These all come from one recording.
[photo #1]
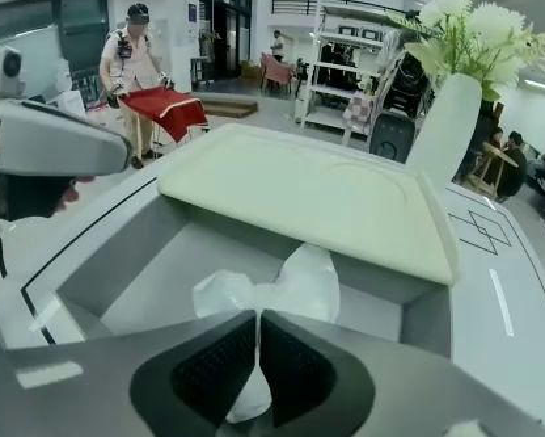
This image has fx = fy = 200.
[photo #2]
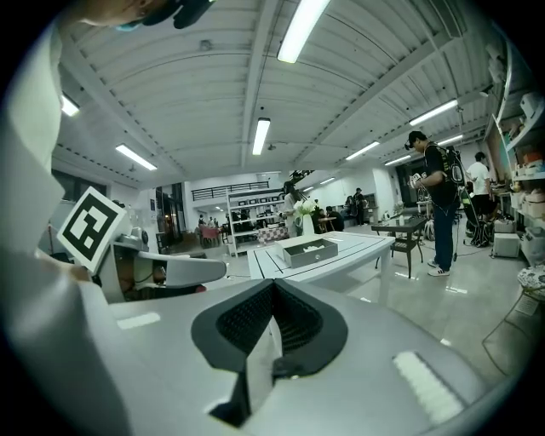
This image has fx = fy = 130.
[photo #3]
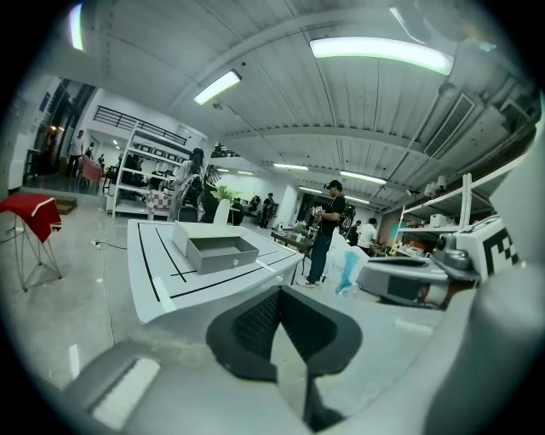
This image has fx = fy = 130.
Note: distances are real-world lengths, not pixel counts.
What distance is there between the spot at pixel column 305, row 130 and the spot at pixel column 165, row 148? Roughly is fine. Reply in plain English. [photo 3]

As the crow flies, the spot at pixel column 305, row 130 to the spot at pixel column 165, row 148 is 3.17 m.

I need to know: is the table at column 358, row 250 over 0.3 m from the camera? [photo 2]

yes

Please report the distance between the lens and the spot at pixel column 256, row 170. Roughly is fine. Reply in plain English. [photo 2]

Looking through the camera, the spot at pixel column 256, row 170 is about 4.05 m away.

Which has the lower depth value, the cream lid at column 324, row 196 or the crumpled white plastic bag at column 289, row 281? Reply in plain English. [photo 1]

Comparing the cream lid at column 324, row 196 with the crumpled white plastic bag at column 289, row 281, the nearer to the camera is the crumpled white plastic bag.

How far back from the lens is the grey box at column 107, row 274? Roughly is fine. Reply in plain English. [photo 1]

The grey box at column 107, row 274 appears at a camera distance of 0.12 m.

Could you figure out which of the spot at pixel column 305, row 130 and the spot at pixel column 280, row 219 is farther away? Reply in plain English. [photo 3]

Looking at the spot at pixel column 305, row 130 and the spot at pixel column 280, row 219, the one further back is the spot at pixel column 280, row 219.

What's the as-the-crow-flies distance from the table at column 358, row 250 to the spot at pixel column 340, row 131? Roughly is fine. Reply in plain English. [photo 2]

Straight-line distance, the table at column 358, row 250 to the spot at pixel column 340, row 131: 3.19 m.

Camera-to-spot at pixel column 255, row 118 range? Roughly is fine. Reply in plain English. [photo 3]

In camera coordinates, the spot at pixel column 255, row 118 has a depth of 2.38 m.

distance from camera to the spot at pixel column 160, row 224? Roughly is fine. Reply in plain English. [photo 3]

The estimated depth of the spot at pixel column 160, row 224 from the camera is 0.50 m.

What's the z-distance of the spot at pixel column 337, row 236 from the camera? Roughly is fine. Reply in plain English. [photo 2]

The distance from the camera to the spot at pixel column 337, row 236 comes out to 0.91 m.

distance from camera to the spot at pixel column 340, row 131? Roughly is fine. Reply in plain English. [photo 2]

The spot at pixel column 340, row 131 sits 2.55 m from the camera.

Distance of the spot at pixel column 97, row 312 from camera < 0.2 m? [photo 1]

yes

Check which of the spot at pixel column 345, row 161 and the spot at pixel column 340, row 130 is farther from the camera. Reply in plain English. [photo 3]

For the spot at pixel column 345, row 161 versus the spot at pixel column 340, row 130, the deeper object is the spot at pixel column 345, row 161.

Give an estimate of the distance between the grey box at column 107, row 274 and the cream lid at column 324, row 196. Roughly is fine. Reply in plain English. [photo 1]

A straight line from the grey box at column 107, row 274 to the cream lid at column 324, row 196 would be 0.18 m long.

